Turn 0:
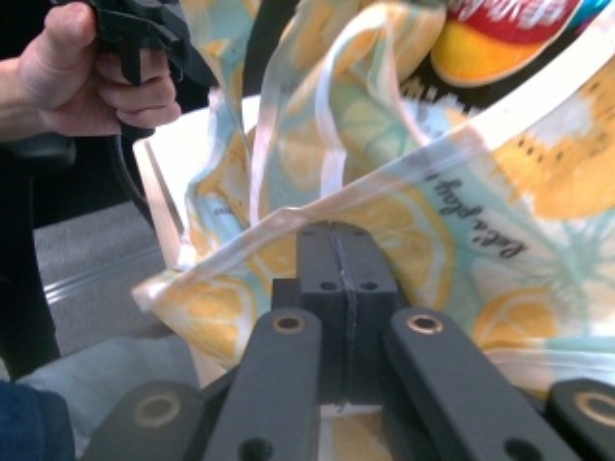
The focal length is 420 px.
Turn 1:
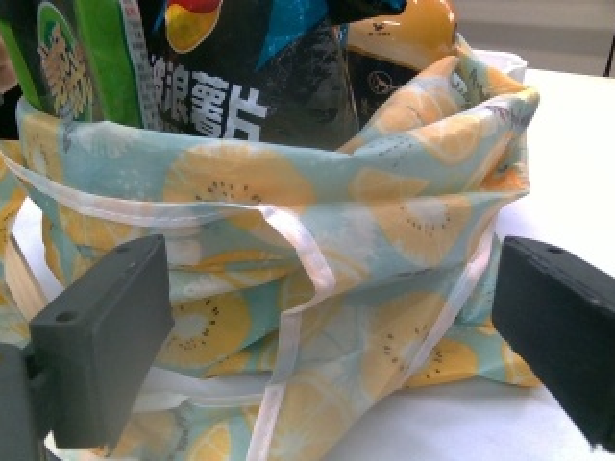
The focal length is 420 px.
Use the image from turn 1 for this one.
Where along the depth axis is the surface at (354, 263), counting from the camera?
Its depth is about 0.127 meters.

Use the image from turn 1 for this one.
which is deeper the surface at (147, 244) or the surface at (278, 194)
It would be the surface at (278, 194).

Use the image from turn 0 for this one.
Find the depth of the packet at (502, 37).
I'd say 0.126 meters.

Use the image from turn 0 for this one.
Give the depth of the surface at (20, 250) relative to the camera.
The surface at (20, 250) sits about 0.438 meters away.

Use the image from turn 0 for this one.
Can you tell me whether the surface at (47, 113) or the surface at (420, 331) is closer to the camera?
The surface at (420, 331).

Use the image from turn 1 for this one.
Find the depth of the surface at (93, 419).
Looks like 0.066 meters.

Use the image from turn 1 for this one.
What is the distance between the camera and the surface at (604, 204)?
That's 0.272 meters.

